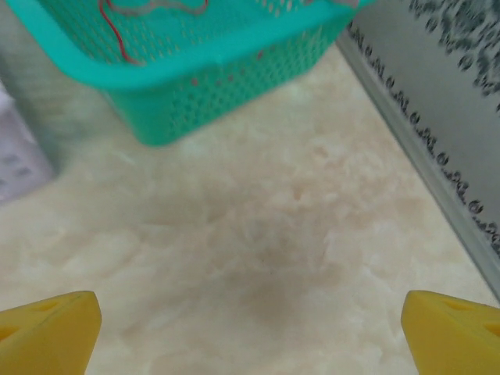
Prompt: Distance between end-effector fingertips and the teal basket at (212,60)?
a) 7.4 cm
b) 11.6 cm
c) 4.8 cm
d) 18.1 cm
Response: b

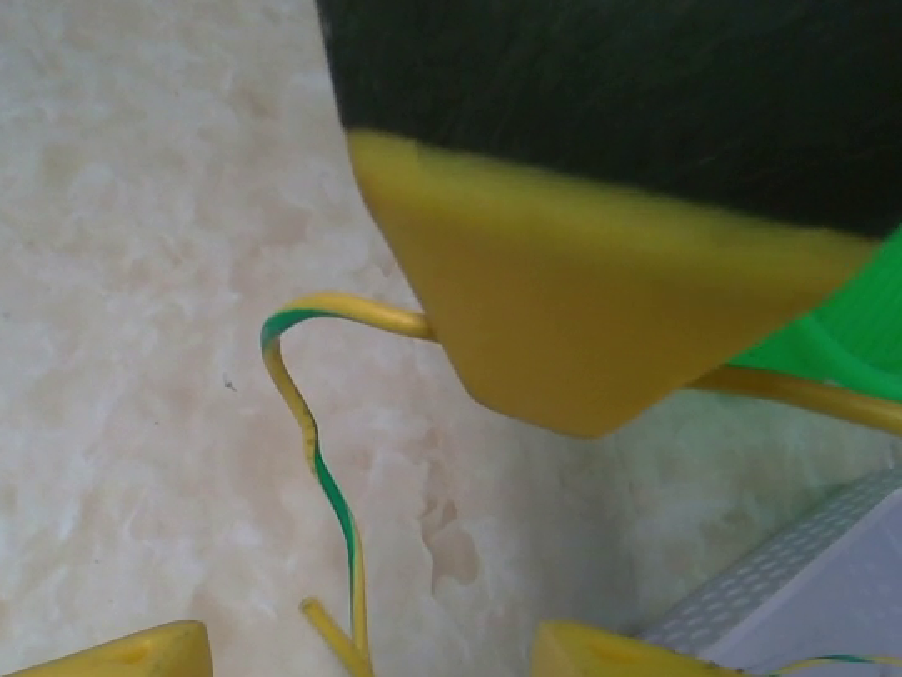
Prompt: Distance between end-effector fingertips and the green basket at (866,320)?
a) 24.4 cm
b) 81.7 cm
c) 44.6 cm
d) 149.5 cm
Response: c

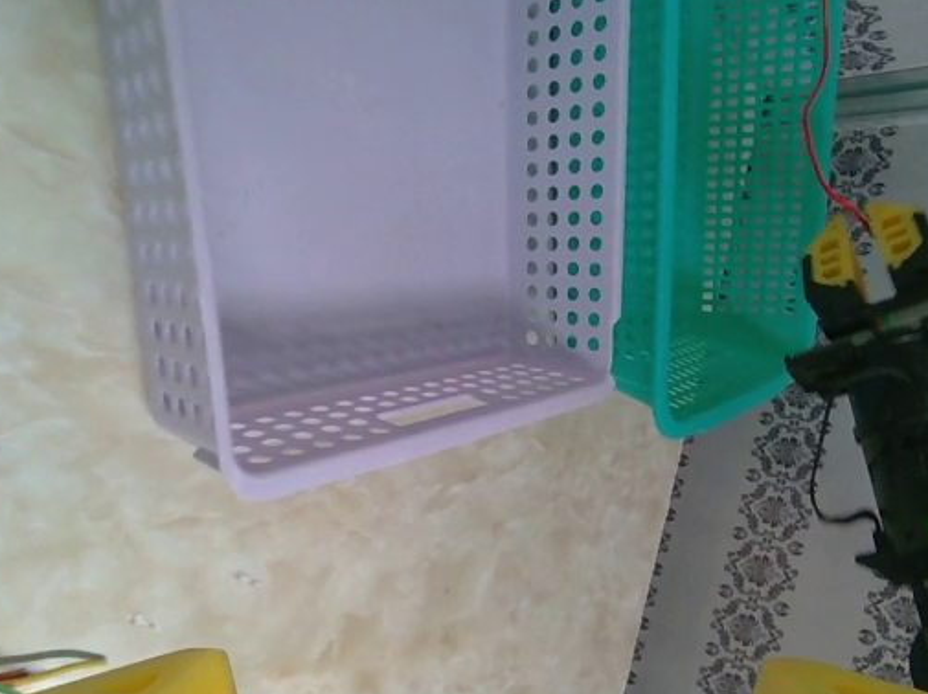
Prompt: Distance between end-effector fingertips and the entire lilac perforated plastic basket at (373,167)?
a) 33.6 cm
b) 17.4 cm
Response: a

